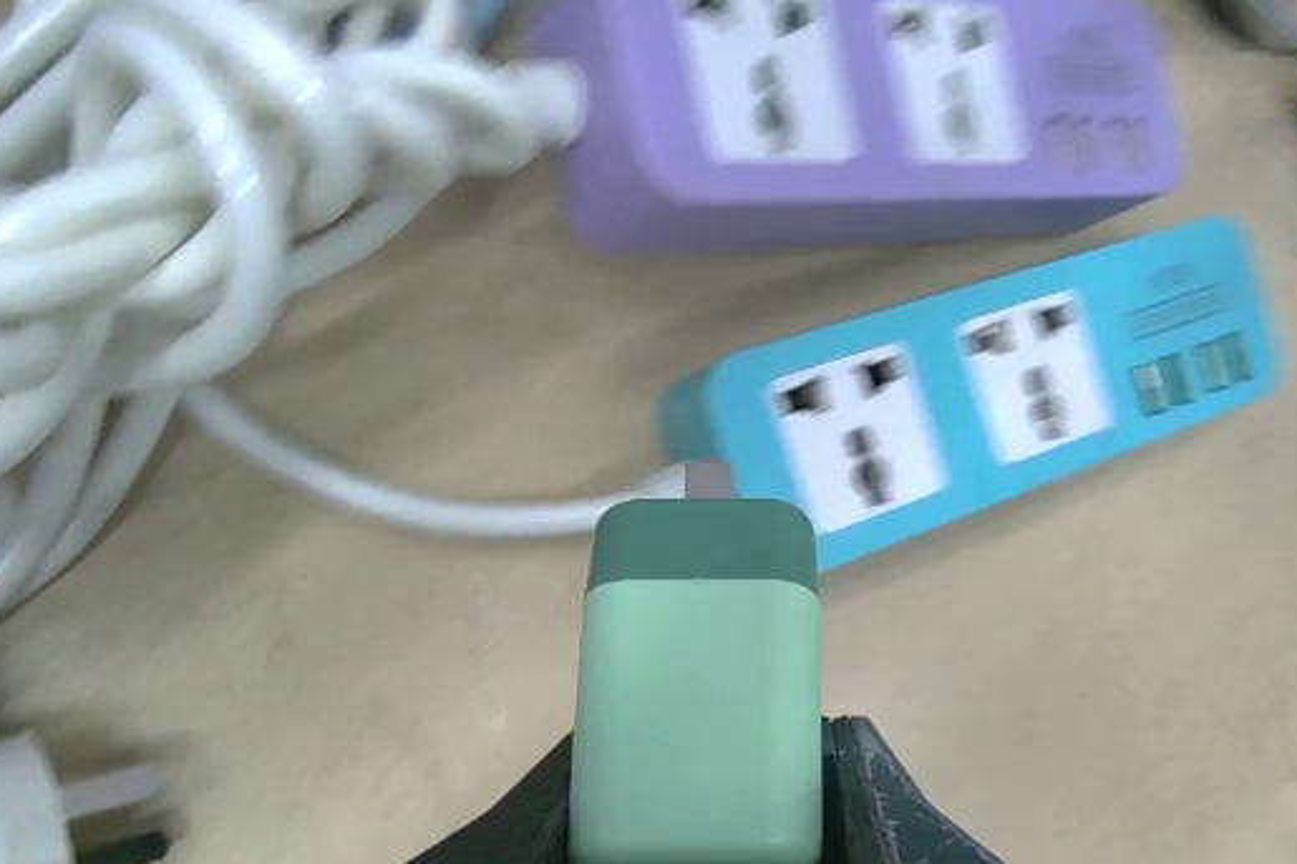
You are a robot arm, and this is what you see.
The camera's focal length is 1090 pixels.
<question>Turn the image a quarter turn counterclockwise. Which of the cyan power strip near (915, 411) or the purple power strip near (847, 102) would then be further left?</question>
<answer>the purple power strip</answer>
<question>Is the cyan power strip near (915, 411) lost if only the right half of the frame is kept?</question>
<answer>no</answer>
